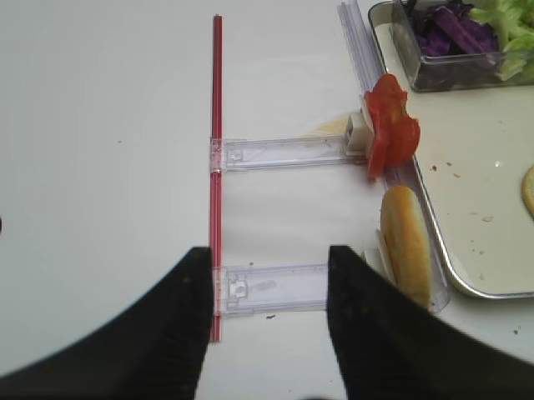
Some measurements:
**Question:** In this picture, how far from the camera is the tray stand tomato slices at x=391, y=125 (millimeters)? Number only.
**Answer:** 366

**Question:** Looking at the gripper, is the tray stand tomato slices at x=391, y=125 off to its left or its right?
**Answer:** right

